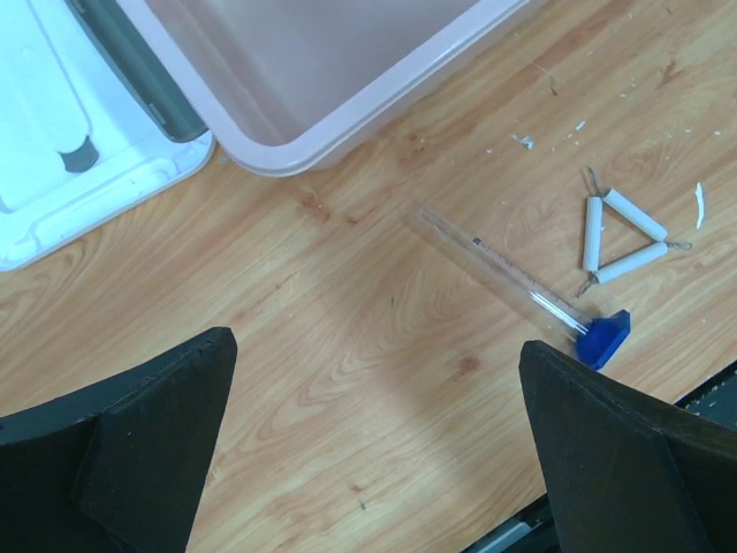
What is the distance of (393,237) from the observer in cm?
38.0

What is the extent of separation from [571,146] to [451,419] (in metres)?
0.225

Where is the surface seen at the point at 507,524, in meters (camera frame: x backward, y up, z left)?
(-0.379, -0.192, -0.108)

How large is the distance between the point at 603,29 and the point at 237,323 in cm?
35.5

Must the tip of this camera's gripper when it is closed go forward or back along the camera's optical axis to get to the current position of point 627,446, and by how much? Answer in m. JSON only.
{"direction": "back", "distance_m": 0.066}

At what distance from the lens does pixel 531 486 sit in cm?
37.6

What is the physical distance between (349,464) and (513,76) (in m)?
0.322

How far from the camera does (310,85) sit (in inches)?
14.94

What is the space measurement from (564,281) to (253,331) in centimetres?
24.1

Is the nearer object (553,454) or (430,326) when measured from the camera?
(553,454)

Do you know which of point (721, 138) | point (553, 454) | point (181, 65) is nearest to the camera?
point (553, 454)

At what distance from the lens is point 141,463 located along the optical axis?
0.094 m

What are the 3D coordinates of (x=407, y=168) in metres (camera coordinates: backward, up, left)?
(-0.378, 0.082, -0.030)

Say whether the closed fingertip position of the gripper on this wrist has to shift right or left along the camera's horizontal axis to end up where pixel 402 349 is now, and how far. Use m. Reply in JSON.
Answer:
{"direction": "right", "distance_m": 0.024}

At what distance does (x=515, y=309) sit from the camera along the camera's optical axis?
0.375 meters

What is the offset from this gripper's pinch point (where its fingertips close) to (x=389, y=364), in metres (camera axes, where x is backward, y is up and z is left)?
(-0.233, -0.048, -0.015)

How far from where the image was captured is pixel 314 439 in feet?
1.271

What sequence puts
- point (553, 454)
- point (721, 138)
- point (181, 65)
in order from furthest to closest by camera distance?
point (721, 138)
point (181, 65)
point (553, 454)

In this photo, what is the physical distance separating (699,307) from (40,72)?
1.771ft

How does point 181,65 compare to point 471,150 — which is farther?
point 471,150

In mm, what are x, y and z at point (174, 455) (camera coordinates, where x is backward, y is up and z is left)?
(-109, -39, 43)

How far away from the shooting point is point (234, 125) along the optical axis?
239 mm

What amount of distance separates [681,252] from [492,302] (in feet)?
0.476

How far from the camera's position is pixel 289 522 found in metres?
0.390

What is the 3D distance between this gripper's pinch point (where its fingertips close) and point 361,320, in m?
0.235

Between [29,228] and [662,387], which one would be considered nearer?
[662,387]

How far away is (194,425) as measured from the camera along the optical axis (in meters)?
0.120
